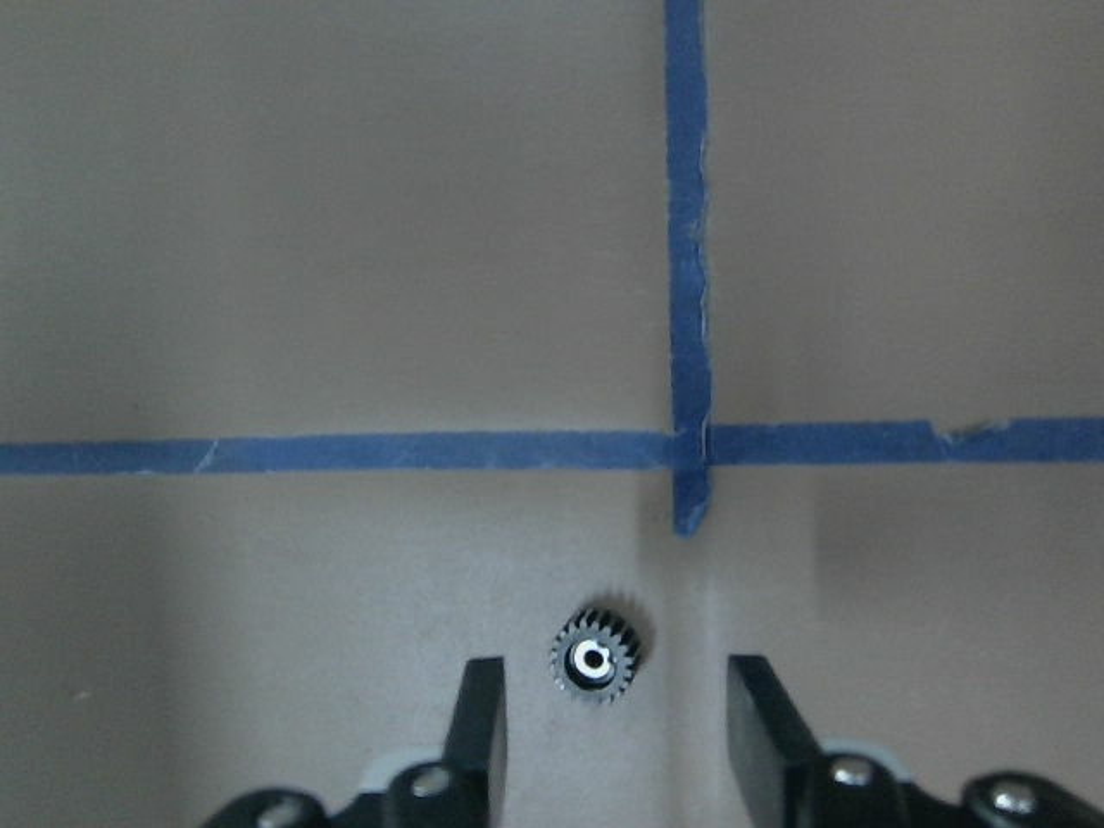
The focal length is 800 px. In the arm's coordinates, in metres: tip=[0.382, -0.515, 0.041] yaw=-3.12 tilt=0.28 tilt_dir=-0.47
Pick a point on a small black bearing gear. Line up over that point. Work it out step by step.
Small black bearing gear: at (595, 651)
Going straight down, the gripper lands at: (647, 642)
Gap right in the picture ≈ -0.013 m
Gap up in the picture ≈ -0.003 m
Picture right, in the arm's axes = (cos(yaw), sin(yaw)) = (cos(-3.12), sin(-3.12)) = (-1.000, -0.022)
Picture up, in the arm's axes = (-sin(yaw), cos(yaw)) = (0.022, -1.000)
Move = gap right × picture right + gap up × picture up = -0.013 × (-1.000, -0.022) + (-0.003) × (0.022, -1.000) = (0.013, 0.003) m
New position = tip + move = (0.382, -0.515) + (0.013, 0.003) = (0.395, -0.512) m
Distance to move = √(0.013² + 0.003²) = 0.013 m
Lined up before moving (within 0.02 m)? 0.013 < 0.02, so yes
